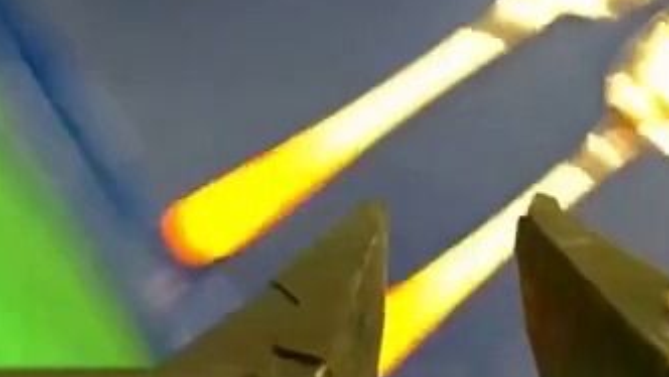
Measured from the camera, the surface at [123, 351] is 193 mm away.
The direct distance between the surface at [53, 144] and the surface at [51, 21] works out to 38 mm.
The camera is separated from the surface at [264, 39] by 200 mm.
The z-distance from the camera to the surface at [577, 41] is 198 mm.
